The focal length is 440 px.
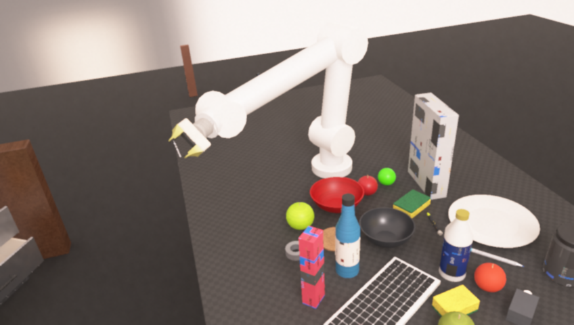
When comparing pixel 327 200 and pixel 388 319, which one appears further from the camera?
pixel 327 200

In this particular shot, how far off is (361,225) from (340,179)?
23.4 cm

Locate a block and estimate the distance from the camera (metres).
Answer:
[522,308], 0.977 metres

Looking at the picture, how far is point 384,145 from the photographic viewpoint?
1702 mm

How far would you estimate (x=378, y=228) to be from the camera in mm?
1280

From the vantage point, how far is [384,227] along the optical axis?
128.2cm

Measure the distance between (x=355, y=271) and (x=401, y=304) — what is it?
144 millimetres

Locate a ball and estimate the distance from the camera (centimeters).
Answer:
(386, 176), 143.9 centimeters

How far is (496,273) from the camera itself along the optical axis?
1035mm

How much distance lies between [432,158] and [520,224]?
30.1 centimetres

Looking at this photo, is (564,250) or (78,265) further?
(78,265)

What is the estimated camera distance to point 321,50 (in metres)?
1.33

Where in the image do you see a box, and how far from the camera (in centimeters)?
(312, 266), 98.6 centimeters

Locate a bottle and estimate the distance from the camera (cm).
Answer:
[347, 240], 106.7 cm

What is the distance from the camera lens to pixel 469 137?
1720 millimetres

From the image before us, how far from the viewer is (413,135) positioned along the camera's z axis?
145.0 centimetres

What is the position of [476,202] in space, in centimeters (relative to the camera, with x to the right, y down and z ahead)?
(57.4, 12.2, 134.8)

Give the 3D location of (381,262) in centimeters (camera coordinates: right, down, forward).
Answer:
(24.9, 26.3, 117.2)

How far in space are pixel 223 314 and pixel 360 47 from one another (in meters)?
0.85

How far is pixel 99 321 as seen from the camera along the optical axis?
6.790 feet

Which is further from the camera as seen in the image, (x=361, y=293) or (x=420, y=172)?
(x=420, y=172)
